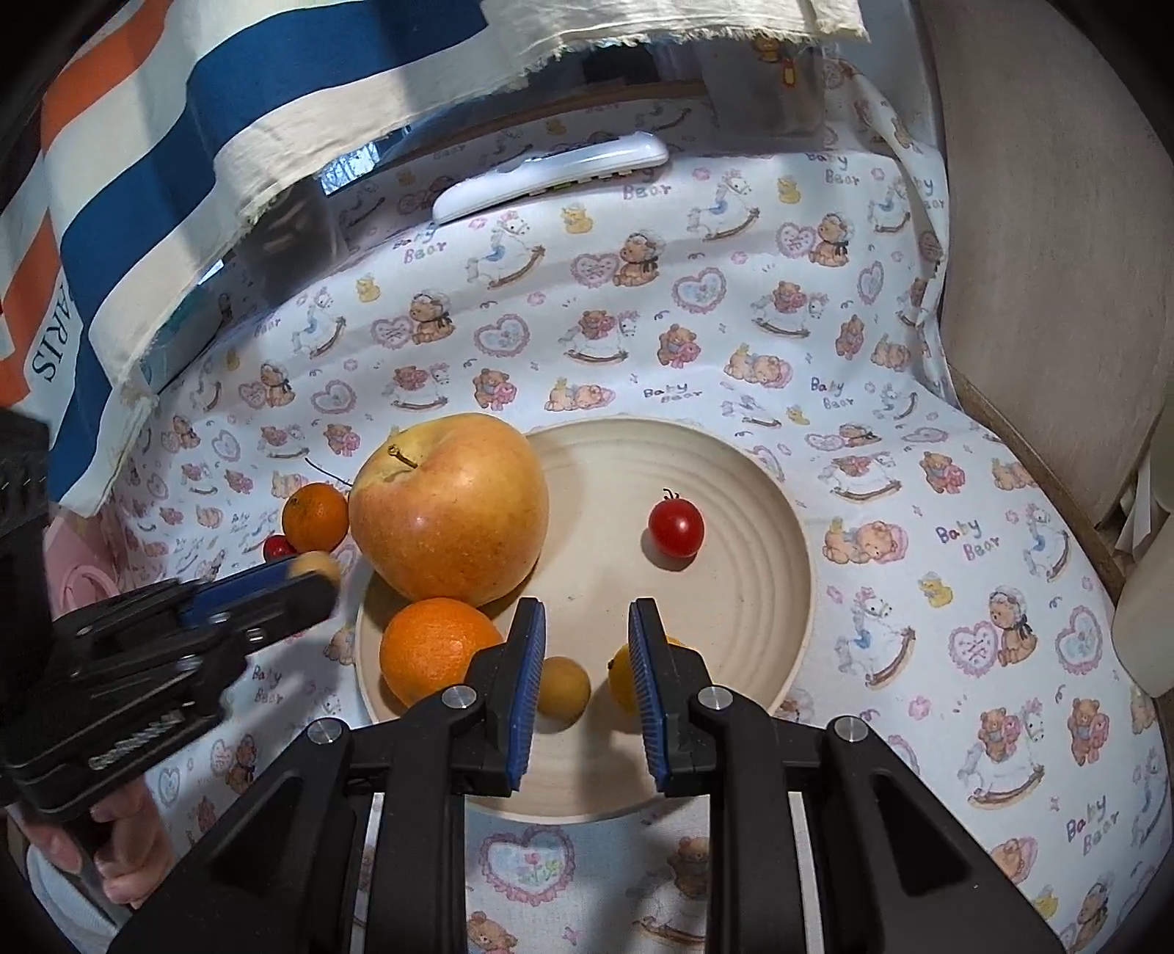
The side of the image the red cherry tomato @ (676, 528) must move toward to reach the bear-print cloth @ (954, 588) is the right.
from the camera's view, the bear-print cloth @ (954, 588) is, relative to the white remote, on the right.
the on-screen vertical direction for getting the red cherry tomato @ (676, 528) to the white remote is up
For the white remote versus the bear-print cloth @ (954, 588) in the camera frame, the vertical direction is up.
